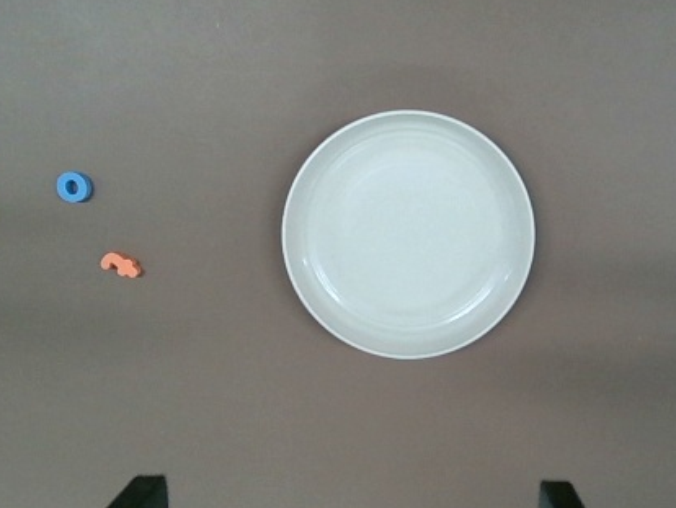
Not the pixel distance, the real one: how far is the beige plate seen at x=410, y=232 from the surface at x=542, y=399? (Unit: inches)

The vector from the beige plate seen at x=410, y=232 to the surface at x=542, y=399 has a length of 7.4 inches.

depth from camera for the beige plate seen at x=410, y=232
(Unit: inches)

The camera's distance to the beige plate seen at x=410, y=232 comes out to 20.2 inches.

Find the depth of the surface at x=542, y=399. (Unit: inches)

Seen from the camera, the surface at x=542, y=399 lies at a depth of 20.9 inches.

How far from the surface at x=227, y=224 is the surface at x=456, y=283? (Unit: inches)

The actual distance between the surface at x=456, y=283 and the surface at x=227, y=224 is close to 7.7 inches.

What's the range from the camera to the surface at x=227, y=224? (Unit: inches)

The distance between the lens and the surface at x=227, y=224 is 21.1 inches.

